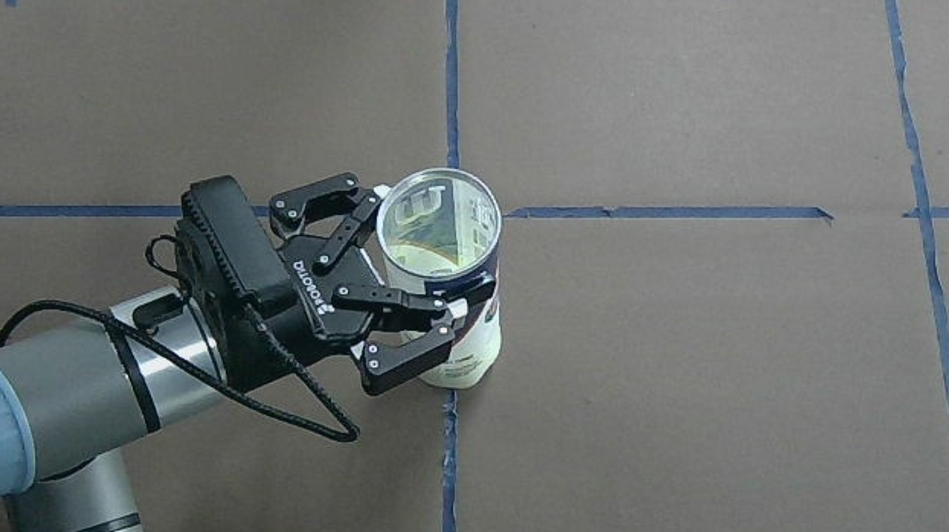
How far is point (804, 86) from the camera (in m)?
0.942
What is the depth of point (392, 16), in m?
0.972
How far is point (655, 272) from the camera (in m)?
0.883
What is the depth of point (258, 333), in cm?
60.2
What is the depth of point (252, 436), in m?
0.825
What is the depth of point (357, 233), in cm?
66.8
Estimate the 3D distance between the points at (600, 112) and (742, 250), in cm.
17.4
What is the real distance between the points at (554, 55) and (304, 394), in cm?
37.6
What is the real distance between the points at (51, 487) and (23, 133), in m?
0.411
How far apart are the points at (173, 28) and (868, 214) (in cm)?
63.3
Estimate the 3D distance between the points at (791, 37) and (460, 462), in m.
0.496
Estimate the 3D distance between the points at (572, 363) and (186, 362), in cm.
35.8
